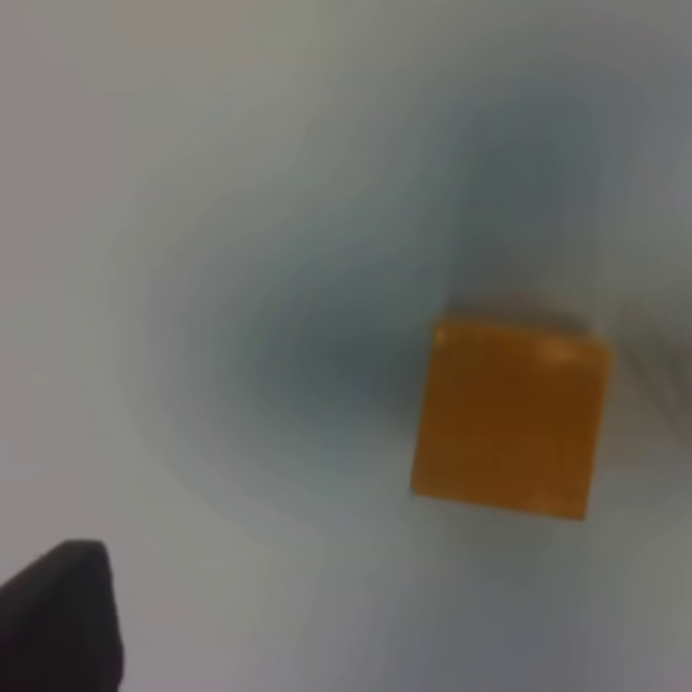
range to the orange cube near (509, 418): 21.6 centimetres
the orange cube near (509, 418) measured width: 4.3 centimetres
